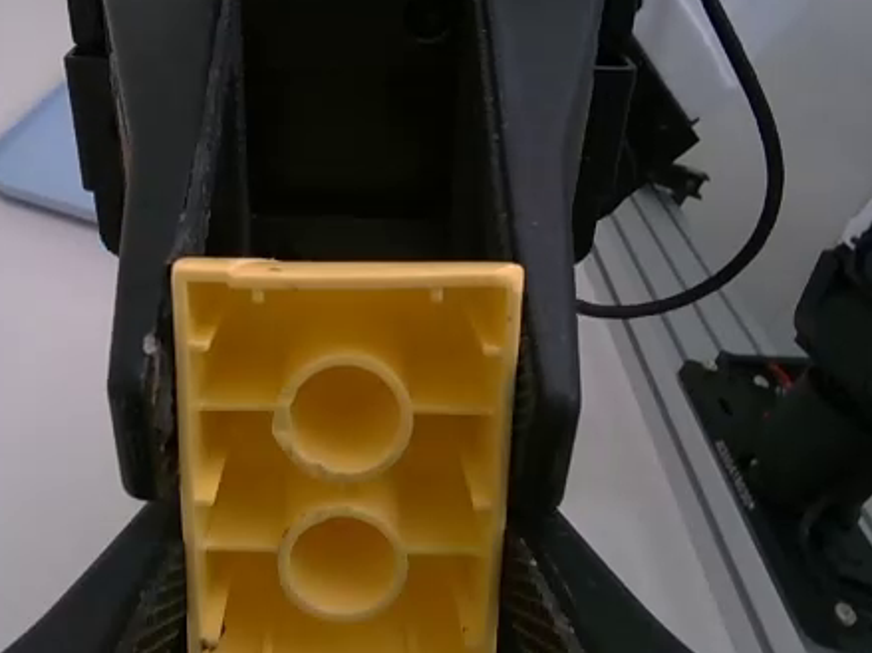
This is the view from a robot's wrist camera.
how should the end effector move to reach the block @ <348, 481>, relative to itself
Answer: 0.0 centimeters right; 1.8 centimeters up; 1.4 centimeters back.
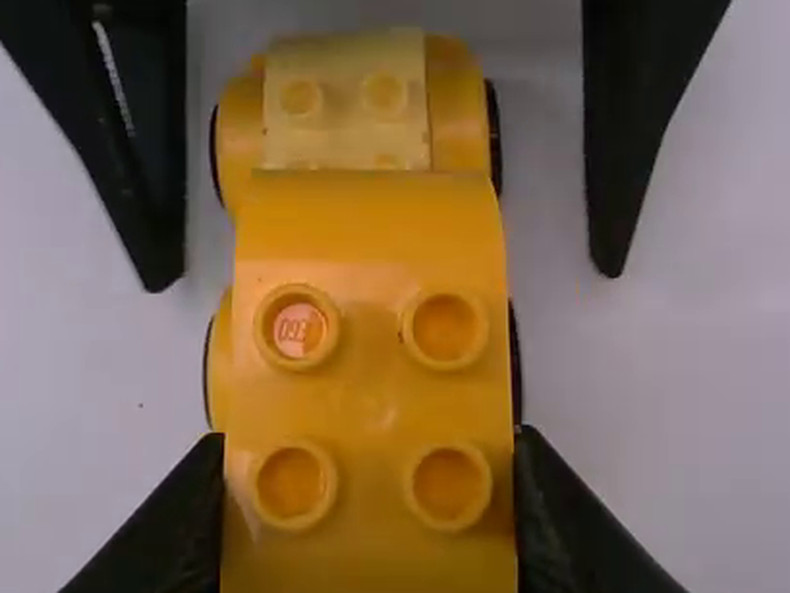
how should the end effector move to reach the rounded block @ <369, 377>, relative to itself
Answer: 0.0 centimeters right; 1.9 centimeters up; 0.5 centimeters back.
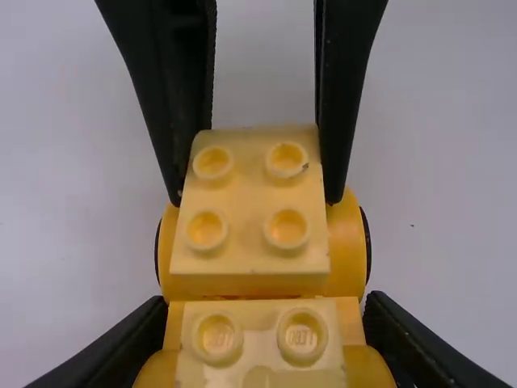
how should the end effector move to reach the yellow four-stud brick @ <251, 255>, relative to itself
Answer: 0.3 centimeters left; 3.2 centimeters up; 1.5 centimeters back.
